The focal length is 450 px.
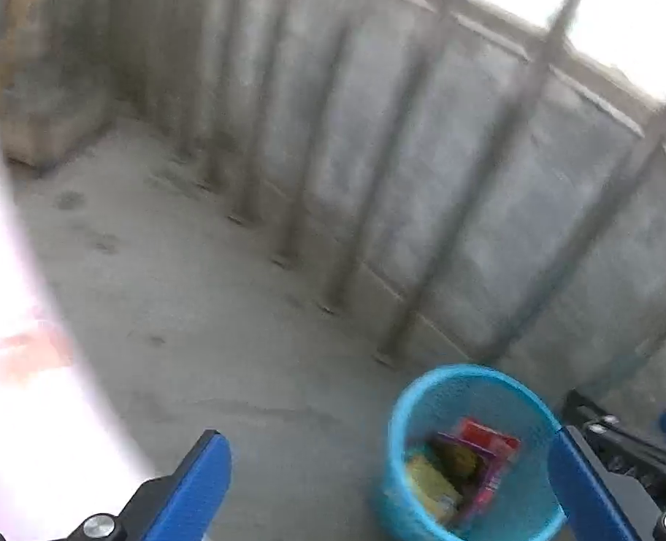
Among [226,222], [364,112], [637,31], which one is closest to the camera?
[637,31]

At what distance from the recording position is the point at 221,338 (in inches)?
30.32

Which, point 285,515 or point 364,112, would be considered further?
point 364,112

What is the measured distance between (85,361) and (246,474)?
338mm

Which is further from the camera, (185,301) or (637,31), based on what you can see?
(185,301)

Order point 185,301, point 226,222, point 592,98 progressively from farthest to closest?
point 226,222
point 185,301
point 592,98

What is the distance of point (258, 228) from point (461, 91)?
54.5 cm

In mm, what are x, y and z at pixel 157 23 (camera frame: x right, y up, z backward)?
(-496, 680, -1028)

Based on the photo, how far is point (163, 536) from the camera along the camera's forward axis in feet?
0.235

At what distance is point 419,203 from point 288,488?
0.506 m

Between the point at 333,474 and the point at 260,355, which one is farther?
the point at 260,355

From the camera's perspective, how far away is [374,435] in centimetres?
69.6

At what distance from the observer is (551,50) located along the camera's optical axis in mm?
411

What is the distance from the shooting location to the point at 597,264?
22.66 inches

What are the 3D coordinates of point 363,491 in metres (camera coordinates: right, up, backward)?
(0.040, -0.336, -0.623)

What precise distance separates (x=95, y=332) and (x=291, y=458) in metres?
0.412

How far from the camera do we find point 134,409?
63.8 centimetres

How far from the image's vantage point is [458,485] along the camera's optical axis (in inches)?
21.38

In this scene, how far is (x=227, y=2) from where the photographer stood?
82.0cm

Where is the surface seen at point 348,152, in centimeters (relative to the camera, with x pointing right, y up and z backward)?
(2.4, 20.7, -76.8)

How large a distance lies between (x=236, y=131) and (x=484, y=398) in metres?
0.762

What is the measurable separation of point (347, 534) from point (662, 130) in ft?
2.161

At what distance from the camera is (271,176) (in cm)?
95.4
